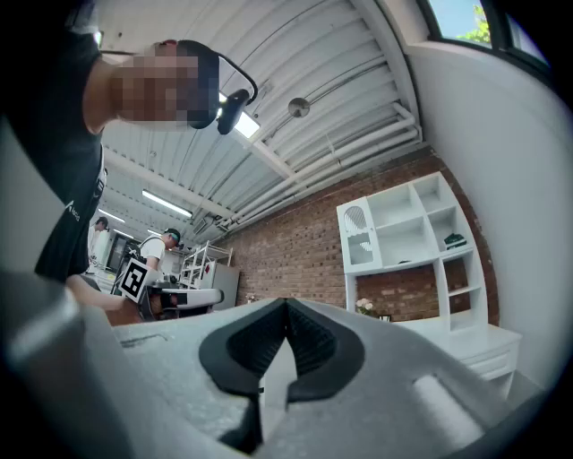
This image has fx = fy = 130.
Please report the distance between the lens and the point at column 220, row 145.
Around 1.81 meters
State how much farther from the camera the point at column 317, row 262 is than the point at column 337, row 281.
Around 0.26 meters
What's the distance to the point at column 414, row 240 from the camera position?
Around 0.96 meters
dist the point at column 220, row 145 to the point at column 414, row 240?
Around 2.77 meters
